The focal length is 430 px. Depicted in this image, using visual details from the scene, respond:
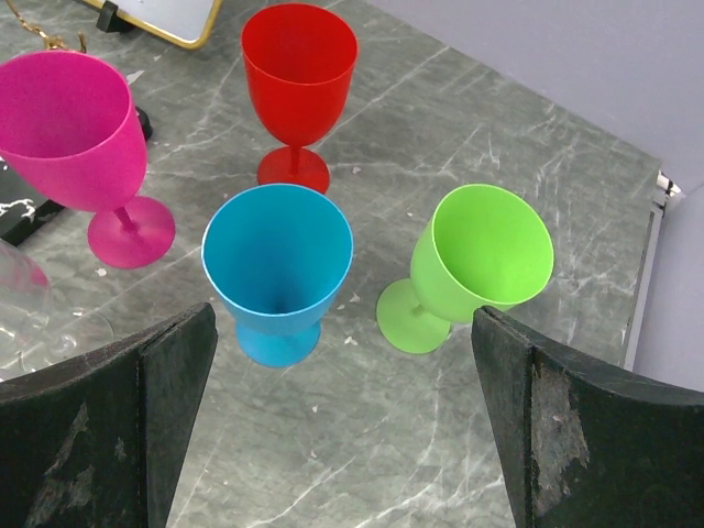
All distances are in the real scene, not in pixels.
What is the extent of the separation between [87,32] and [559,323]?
0.604m

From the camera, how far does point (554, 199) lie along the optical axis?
1.681 feet

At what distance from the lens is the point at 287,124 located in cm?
33.2

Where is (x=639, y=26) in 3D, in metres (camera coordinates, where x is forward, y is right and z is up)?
(0.463, 0.302, 0.253)

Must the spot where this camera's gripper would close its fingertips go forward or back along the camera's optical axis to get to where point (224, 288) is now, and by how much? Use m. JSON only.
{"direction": "forward", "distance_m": 0.118}

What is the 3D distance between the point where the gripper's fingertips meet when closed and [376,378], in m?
0.256

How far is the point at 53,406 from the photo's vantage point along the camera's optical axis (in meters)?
0.068

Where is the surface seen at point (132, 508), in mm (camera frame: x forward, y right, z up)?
(93, -49, -54)

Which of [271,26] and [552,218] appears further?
[552,218]

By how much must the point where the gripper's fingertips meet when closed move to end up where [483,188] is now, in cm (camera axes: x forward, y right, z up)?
(13.9, 8.5, 6.5)

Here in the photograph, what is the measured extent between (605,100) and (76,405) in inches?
25.12

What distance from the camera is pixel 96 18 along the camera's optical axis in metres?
0.486

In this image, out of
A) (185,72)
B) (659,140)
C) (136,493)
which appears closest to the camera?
(136,493)

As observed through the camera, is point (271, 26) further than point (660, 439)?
Yes

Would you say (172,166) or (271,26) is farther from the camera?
(172,166)

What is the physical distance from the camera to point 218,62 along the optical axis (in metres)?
0.495

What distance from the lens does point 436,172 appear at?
1.621 ft

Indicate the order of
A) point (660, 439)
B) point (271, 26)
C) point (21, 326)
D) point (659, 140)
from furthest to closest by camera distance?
point (659, 140) > point (271, 26) > point (21, 326) > point (660, 439)

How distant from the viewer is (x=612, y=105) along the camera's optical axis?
21.52 inches

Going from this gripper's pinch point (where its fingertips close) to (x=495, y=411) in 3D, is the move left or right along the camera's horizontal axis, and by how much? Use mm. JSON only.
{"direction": "right", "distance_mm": 43}

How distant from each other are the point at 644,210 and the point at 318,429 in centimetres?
47.2

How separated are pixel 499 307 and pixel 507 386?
0.150 metres

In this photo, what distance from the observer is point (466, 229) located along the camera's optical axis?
1.054 feet

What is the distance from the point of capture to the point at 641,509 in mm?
68

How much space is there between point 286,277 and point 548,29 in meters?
0.439

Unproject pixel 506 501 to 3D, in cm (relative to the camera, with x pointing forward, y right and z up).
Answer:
(36.9, 12.6, -20.7)

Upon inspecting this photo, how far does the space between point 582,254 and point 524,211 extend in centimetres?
24.5
